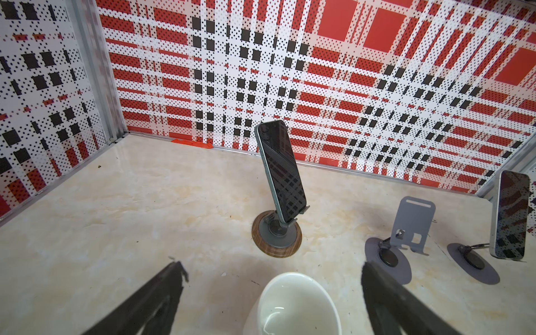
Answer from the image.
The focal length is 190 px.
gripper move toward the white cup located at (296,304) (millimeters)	30 right; 146 down; 65 forward
